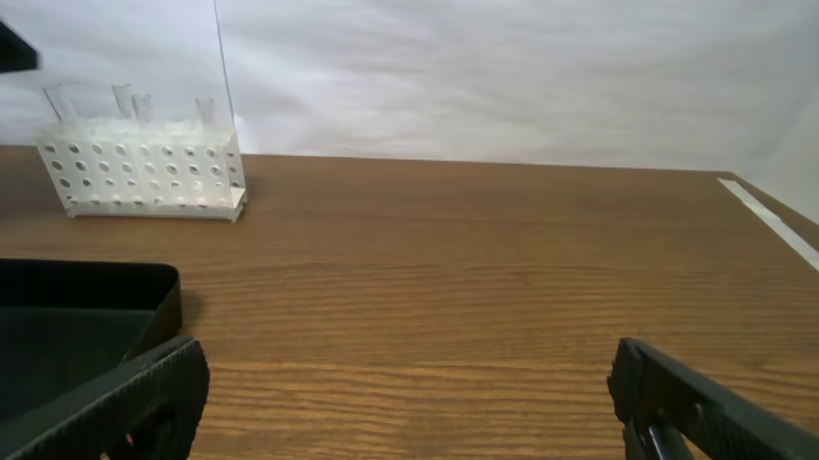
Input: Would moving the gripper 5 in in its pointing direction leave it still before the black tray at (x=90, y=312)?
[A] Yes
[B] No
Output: [A]
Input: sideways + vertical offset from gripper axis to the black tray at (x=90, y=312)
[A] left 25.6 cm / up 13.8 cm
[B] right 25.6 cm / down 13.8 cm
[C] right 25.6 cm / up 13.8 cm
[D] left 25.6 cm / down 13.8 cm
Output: [D]
